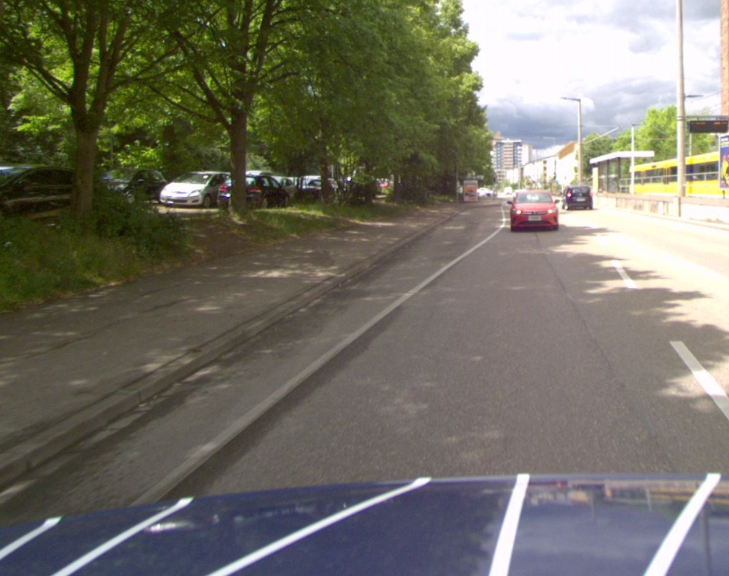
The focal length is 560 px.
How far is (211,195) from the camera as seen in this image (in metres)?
25.3

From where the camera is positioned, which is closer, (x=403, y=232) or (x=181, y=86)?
(x=181, y=86)

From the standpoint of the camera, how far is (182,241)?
11832 mm

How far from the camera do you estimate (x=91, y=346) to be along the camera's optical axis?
22.7 ft

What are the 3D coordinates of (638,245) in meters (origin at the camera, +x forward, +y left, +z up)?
(13.29, -7.00, 0.96)

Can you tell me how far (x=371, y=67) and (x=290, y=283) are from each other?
5.16 m

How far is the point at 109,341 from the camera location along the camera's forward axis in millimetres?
7061

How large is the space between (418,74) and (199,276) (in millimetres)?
8040

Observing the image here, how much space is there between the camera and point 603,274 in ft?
31.8

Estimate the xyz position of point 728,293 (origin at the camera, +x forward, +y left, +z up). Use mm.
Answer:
(7256, -5253, -187)

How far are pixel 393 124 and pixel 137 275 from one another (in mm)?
6868

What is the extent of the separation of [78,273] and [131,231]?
2.06 meters

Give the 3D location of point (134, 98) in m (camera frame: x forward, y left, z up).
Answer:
(19.95, 6.98, 6.14)

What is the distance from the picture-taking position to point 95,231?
1197 cm

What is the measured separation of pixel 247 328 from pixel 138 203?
5.85m

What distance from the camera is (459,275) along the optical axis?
10.9 metres

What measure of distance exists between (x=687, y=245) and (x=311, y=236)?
10.7m

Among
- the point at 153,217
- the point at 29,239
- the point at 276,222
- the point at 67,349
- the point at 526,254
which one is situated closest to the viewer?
the point at 67,349

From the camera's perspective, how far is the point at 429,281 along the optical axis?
10527 millimetres

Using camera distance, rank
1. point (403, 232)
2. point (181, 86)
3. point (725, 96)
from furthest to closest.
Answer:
point (725, 96), point (403, 232), point (181, 86)

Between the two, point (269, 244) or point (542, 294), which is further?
point (269, 244)

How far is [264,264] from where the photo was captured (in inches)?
495

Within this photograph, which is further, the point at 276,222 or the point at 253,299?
the point at 276,222
